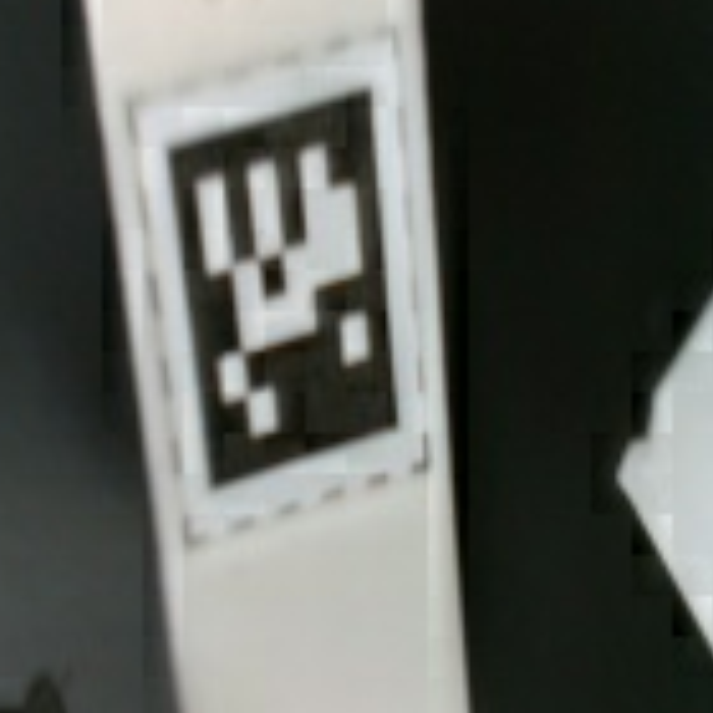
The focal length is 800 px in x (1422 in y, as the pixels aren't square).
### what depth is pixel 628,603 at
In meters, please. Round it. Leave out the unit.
0.12

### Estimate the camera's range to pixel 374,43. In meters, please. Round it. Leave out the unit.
0.07

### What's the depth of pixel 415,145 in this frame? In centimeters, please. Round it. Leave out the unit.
8

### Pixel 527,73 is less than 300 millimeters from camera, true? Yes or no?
yes

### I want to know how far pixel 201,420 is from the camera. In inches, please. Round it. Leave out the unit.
3

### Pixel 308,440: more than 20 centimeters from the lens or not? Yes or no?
no

